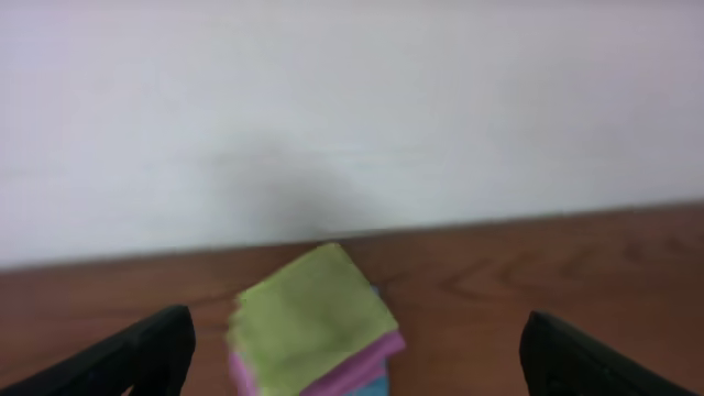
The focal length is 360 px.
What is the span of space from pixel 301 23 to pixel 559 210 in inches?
22.87

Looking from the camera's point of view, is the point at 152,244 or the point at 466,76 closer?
the point at 466,76

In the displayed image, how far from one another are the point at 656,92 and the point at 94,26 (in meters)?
0.737

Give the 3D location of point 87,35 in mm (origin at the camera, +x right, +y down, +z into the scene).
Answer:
(-275, -168, 366)

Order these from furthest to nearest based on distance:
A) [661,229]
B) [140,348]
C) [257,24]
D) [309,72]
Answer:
[661,229], [309,72], [257,24], [140,348]

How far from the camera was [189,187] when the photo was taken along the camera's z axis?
518 mm

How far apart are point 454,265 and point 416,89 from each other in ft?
0.928

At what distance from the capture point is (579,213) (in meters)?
0.658

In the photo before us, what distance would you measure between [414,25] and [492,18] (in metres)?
0.094

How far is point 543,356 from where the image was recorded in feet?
0.275

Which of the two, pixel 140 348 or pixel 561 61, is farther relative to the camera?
pixel 561 61

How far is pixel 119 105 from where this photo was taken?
0.420 metres

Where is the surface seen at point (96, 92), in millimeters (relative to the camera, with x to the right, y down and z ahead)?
(-296, -121, 406)

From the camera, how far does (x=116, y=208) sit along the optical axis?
1.714ft

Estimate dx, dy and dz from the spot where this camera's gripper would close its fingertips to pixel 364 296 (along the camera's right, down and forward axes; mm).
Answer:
(13, 78, 315)

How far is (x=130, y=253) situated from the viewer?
565 mm

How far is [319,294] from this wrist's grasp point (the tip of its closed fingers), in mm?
326

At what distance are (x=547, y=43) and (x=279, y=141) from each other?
0.367 meters

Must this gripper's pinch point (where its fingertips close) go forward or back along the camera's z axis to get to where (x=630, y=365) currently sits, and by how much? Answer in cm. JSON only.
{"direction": "back", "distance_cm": 3.0}

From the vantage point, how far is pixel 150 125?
0.444 meters

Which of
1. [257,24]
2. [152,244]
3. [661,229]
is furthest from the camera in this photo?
[661,229]

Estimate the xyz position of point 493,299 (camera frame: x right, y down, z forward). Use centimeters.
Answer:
(20.9, 15.2, 53.5)

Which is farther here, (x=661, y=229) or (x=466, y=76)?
(x=661, y=229)

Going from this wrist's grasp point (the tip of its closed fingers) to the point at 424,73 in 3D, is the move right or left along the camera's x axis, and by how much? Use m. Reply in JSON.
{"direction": "right", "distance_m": 0.089}

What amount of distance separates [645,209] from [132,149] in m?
0.874

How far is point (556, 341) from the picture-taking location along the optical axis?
0.261 ft

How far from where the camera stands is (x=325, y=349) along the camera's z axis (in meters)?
0.374
